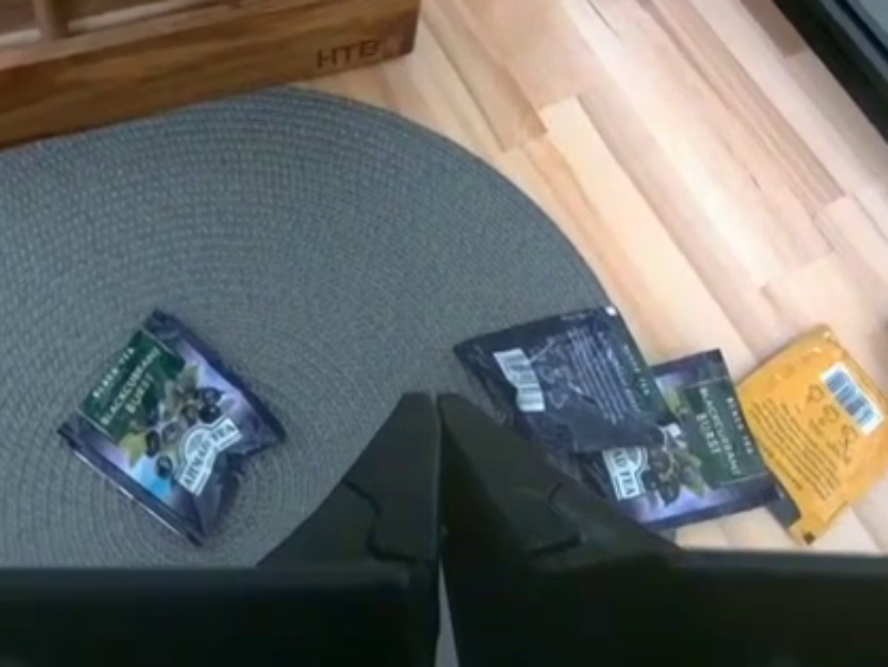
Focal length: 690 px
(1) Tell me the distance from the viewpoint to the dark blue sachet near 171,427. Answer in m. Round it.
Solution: It's roughly 0.26 meters from the lens.
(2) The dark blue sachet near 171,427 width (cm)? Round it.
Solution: Around 7 centimeters, I'd say.
